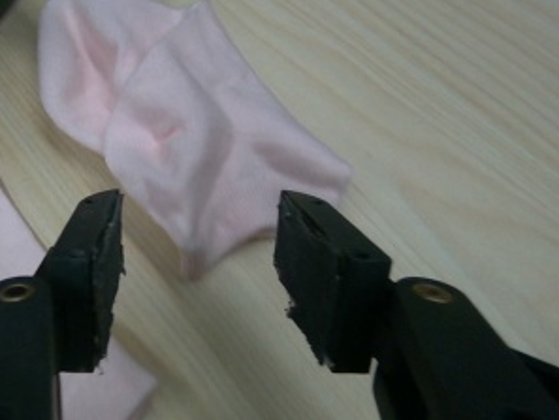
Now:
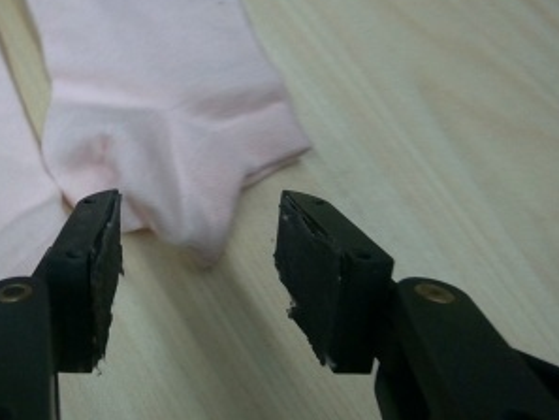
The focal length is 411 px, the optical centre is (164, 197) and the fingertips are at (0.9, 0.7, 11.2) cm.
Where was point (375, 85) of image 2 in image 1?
[360, 190]
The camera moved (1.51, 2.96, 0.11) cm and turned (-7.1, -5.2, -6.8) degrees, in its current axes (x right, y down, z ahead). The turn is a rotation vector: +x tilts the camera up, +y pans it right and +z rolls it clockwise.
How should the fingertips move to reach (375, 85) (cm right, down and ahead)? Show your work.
Match in image 1: (360, 190)
Lens distortion: small
Corrected for the turn = (360, 190) rotated by (7.1, 5.2, 6.8) degrees = (412, 164)
Disparity in y = 164 − 85 = 79 px
Pixels from centre = 164 − 197 = -33 px
Depth = (focal length × move down − pixels from centre × move ahead) / disparity = (411 × 2.96 − (-33) × 0.11) / 79 = (1216.56 − (-3.63)) / 79 = 1220.19 / 79 = 15.4 cm
Right of the camera = (x − centre x) × depth / focal length = (375 − 164) × 15.4 / 411 = 7.9 cm
Down from the camera = (y − centre y) × depth / focal length = (85 − 197) × 15.4 / 411 = -4.2 cm
From the fingertips = (right, down, depth) − fingertips = (7.9, -4.2, 15.4) − (0.9, 0.7, 11.2) = (7.0, -4.9, 4.2) cm
Between the fingers? no
